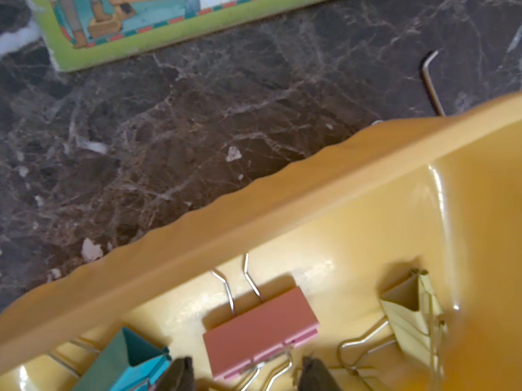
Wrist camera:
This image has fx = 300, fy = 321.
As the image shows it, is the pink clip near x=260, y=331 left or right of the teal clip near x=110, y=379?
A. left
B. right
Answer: B.
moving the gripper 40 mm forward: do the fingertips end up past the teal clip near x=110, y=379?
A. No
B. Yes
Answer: B.
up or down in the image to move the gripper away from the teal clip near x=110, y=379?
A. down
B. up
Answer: B.
